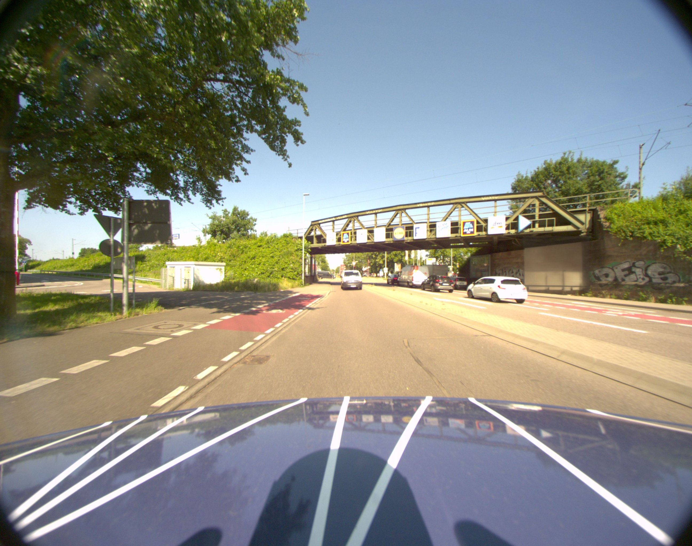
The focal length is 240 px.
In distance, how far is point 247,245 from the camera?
33428 mm

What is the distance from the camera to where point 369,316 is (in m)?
9.52

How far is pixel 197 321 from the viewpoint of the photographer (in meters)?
7.81

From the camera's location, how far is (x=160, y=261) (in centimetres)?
4167

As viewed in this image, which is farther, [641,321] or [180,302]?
[180,302]

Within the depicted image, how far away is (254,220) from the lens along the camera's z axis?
242 feet

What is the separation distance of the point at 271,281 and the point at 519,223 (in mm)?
23225

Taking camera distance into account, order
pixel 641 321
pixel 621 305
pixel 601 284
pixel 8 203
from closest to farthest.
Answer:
pixel 8 203, pixel 641 321, pixel 621 305, pixel 601 284

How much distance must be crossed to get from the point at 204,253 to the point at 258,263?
19091mm

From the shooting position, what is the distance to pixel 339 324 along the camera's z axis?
806 centimetres

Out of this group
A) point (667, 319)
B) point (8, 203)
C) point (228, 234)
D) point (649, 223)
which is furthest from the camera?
point (228, 234)

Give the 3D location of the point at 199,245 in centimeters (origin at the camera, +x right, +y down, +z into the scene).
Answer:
(-2664, -544, 4383)

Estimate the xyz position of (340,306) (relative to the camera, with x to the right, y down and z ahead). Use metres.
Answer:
(-0.34, 1.59, 12.45)

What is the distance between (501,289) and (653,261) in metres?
9.51

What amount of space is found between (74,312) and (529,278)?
101 feet

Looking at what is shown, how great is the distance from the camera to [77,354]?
15.4ft

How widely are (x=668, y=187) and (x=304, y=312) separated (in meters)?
24.4

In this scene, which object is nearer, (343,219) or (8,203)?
(8,203)

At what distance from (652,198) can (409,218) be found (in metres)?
16.7

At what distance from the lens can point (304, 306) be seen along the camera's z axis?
40.9 feet

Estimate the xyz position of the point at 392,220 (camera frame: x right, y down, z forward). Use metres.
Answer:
(4.91, -5.96, 26.29)

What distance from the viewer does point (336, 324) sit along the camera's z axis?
26.5 feet

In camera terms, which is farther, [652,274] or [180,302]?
[652,274]
